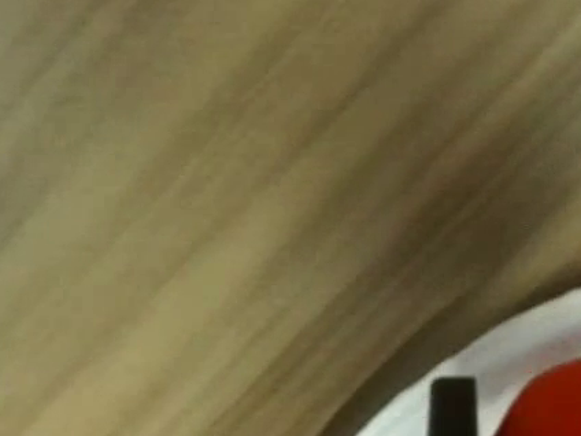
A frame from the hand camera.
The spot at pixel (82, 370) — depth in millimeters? Estimated at 194 millimeters.
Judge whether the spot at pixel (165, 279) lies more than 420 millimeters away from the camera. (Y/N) N.
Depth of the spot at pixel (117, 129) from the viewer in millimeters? Looks like 174 millimeters.
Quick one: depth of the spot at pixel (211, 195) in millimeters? 181 millimeters.
